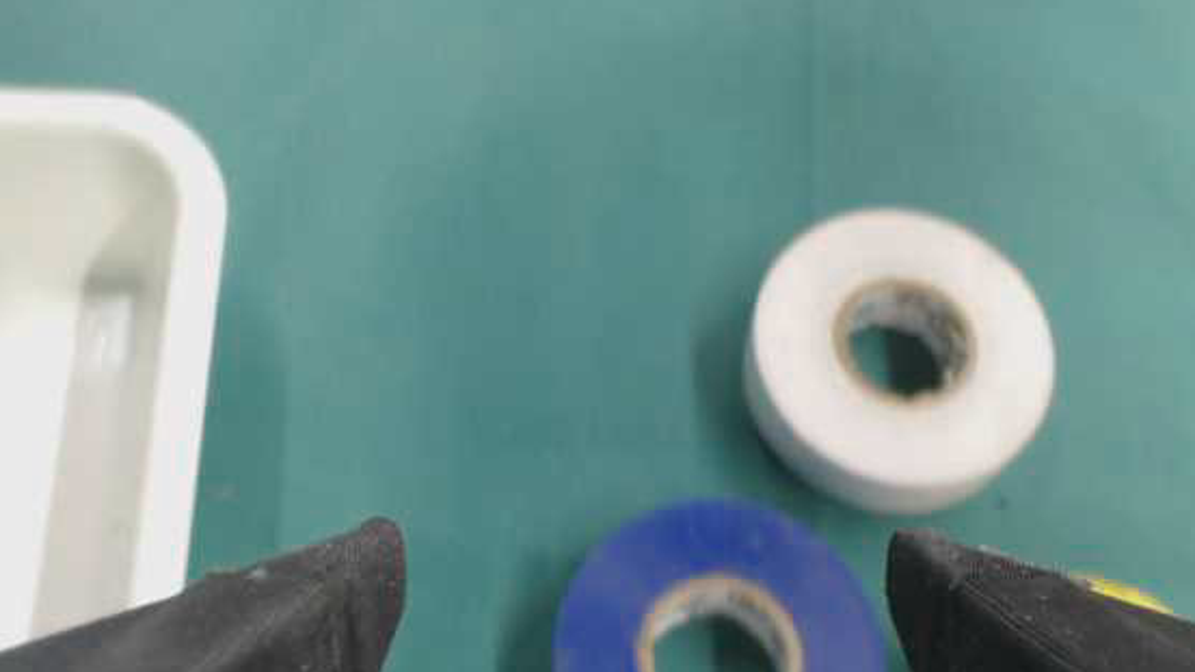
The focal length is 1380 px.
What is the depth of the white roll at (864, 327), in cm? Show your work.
Physical span ≈ 7.7 cm
Endpoints: (786, 249), (1004, 467)
Apparent span = sqrt((1004 - 786)^2 + (467 - 249)^2) = 308 px
Depth = focal length * physical span / apparent span = 1380 * 7.7 / 308 = 34.5 cm
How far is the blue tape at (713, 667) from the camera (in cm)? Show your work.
Physical span ≈ 7.4 cm
Endpoints: (554, 667), (884, 667)
Apparent span = 884 - 554 = 330 px
Depth = focal length * physical span / apparent span = 1380 * 7.4 / 330 = 30.9 cm
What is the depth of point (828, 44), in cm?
39.9
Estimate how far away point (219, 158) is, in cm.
36.4
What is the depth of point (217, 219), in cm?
31.1
